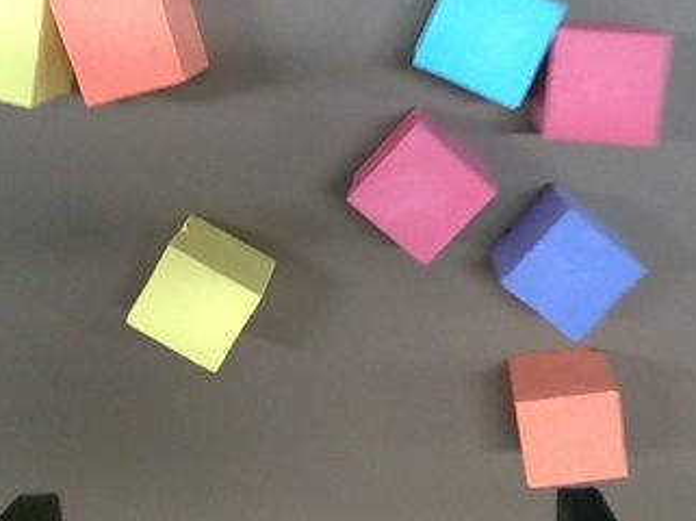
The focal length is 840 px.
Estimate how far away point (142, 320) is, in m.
0.49
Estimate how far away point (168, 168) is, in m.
0.53
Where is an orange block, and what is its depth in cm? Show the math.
Position in the image: (569, 415)
Opposite edges: (517, 425), (622, 409)
Size in pixels = √((622 − 517)² + (425 − 409)²) = 106 px
Real size ≈ 6.2 cm
Depth = focal length × real size ÷ size in pixels = 840 × 6.2 ÷ 106 = 49.1 cm
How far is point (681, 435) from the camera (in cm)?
55.7
